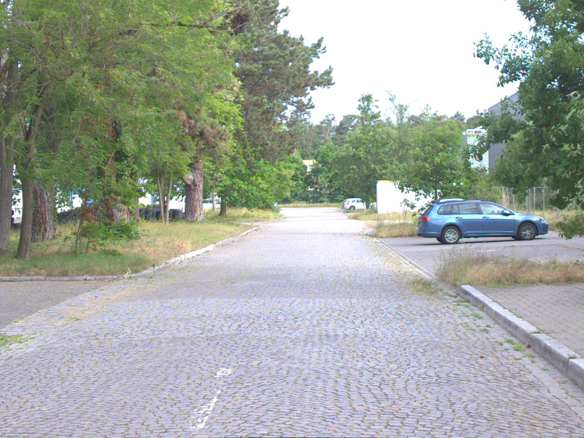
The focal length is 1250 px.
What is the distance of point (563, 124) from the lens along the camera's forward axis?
2098 centimetres

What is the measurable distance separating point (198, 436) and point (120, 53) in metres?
16.5

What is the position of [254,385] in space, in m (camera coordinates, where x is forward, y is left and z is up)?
(10.21, 0.31, -1.35)

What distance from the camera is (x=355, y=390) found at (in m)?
10.1

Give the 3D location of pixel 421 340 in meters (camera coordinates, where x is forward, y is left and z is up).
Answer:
(13.95, -1.44, -1.35)

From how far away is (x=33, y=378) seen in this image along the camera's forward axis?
1127 cm

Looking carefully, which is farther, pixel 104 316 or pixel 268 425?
pixel 104 316

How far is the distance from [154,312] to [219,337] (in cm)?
350

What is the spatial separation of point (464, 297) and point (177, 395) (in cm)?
1098

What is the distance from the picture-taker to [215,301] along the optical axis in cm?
1887

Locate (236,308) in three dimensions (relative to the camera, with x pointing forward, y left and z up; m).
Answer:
(17.52, 0.77, -1.25)

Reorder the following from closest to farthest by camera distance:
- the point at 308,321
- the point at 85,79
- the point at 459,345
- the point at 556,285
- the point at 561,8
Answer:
the point at 459,345
the point at 308,321
the point at 556,285
the point at 561,8
the point at 85,79

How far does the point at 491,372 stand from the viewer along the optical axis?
452 inches

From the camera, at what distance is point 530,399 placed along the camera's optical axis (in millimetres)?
10151

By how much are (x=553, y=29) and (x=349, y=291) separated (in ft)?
18.7

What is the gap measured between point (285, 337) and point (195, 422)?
5398 millimetres

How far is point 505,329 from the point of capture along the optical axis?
605 inches

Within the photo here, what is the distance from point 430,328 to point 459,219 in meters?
28.1

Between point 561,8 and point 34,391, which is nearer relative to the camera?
point 34,391

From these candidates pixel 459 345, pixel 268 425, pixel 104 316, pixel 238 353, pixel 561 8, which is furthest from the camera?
pixel 561 8

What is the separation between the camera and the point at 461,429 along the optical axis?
335 inches

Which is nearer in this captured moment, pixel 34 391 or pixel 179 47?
pixel 34 391

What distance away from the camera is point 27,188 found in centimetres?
2994
